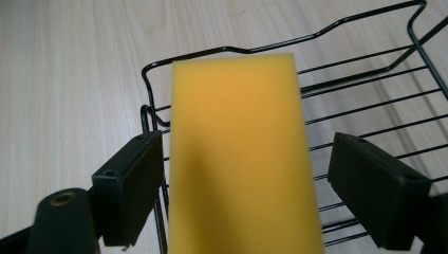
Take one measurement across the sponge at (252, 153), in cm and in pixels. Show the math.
Physical size ~ 6.7 cm
Opposite edges: (170, 153), (309, 153)
Apparent size = 309 - 170 = 139 px
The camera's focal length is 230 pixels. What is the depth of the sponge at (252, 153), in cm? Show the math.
Depth = focal length * physical size / apparent size = 230 * 6.7 / 139 = 11.1 cm
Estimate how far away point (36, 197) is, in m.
0.179
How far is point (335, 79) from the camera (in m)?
0.189
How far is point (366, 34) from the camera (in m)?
0.201
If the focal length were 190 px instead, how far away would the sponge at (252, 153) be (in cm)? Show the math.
Depth = focal length * physical size / apparent size = 190 * 6.7 / 139 = 9.2 cm
